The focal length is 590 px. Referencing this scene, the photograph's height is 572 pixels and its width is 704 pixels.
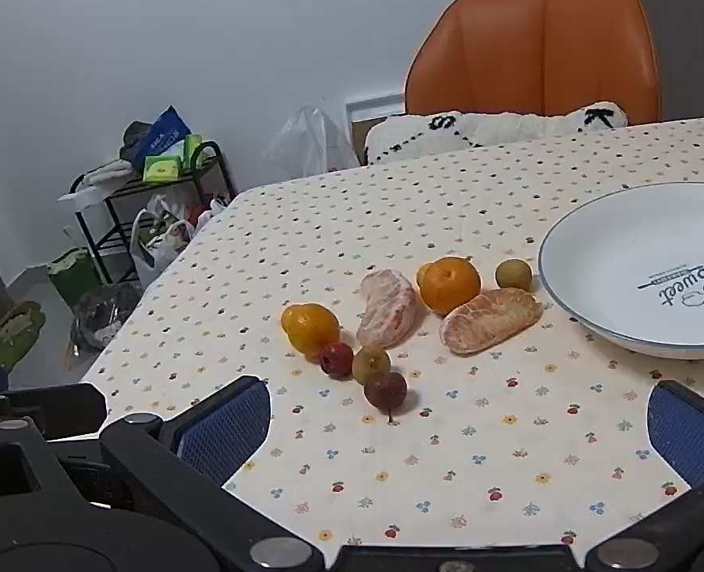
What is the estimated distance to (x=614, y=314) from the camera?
370 mm

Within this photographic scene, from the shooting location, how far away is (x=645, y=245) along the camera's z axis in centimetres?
41.4

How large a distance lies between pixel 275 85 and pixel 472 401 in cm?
182.2

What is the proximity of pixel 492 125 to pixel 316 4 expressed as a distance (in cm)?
113.9

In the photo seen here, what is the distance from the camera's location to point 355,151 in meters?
1.920

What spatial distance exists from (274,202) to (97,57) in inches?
70.04

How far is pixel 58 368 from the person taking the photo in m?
2.012

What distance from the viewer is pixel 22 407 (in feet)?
0.610

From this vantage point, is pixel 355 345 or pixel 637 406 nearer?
pixel 637 406

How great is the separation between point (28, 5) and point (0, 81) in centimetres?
38.8

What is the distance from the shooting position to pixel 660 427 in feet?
0.370

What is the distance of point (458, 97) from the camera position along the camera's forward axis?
1013 millimetres

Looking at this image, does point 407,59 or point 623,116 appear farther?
point 407,59

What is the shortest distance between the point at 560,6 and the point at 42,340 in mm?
2271

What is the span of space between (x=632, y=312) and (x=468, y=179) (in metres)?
0.306

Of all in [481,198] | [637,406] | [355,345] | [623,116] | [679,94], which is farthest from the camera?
[679,94]

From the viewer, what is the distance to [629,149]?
0.592 m

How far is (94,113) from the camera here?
217.6 centimetres

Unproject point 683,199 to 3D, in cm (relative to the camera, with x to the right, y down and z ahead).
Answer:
(26.0, -6.7, 41.3)

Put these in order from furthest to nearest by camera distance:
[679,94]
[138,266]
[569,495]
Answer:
[138,266], [679,94], [569,495]

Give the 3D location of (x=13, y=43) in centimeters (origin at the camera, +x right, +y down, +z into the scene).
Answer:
(-149.6, -96.9, 207.3)

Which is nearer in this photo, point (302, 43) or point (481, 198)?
point (481, 198)

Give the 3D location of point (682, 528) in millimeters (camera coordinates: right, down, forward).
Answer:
(37, 29, 57)
